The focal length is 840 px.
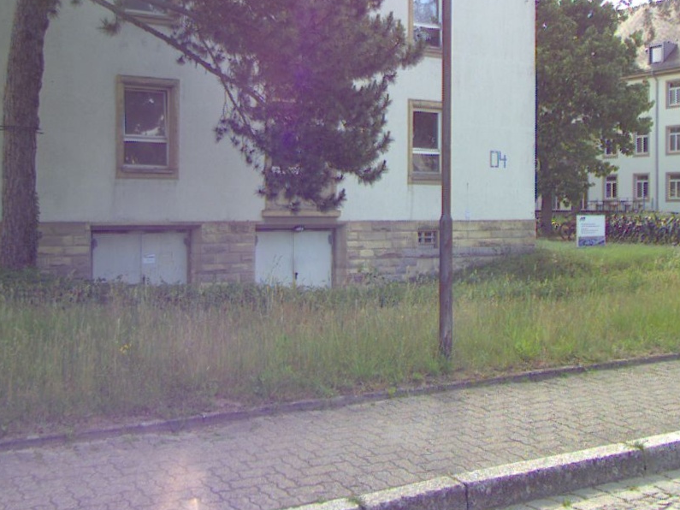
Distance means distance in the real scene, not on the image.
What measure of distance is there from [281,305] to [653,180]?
65022mm

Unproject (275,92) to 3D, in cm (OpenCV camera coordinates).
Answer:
(-117, -278, 1486)

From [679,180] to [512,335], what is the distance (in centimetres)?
6419

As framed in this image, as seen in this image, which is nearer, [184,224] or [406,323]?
[406,323]

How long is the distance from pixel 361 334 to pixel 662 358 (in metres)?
2.88

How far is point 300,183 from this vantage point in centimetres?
1434

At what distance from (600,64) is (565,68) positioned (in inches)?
146

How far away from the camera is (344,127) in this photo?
1343 centimetres

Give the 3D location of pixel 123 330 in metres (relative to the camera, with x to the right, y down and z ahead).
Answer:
(-1.97, 0.66, 7.58)

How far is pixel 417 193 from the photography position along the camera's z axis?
77.9 ft

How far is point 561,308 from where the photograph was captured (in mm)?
8729

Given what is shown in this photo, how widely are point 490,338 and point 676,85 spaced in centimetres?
6499

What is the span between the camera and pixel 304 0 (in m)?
9.49

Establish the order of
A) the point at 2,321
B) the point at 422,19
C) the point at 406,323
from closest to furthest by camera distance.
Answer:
the point at 2,321 → the point at 406,323 → the point at 422,19

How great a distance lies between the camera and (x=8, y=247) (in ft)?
45.9

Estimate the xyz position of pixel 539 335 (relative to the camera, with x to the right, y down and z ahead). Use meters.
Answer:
(1.88, 0.73, 8.29)

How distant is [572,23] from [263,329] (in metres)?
36.6

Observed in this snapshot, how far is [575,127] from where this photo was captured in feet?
134

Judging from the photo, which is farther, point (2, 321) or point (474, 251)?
point (474, 251)

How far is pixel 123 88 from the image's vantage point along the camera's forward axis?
22253mm

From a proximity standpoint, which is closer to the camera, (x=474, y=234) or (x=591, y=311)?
(x=591, y=311)

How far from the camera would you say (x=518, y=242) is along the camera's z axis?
84.5 ft

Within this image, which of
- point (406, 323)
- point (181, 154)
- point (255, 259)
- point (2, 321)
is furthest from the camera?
point (255, 259)
